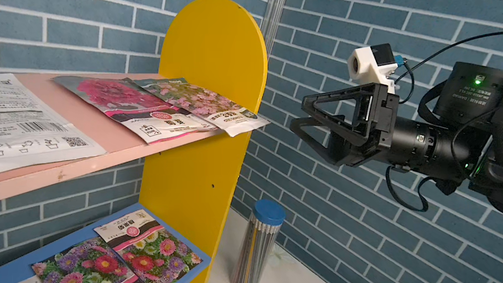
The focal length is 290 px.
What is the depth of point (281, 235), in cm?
91.5
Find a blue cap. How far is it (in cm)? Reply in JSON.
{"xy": [268, 210], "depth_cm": 61.7}
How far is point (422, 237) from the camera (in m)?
0.670
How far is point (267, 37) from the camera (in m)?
0.832
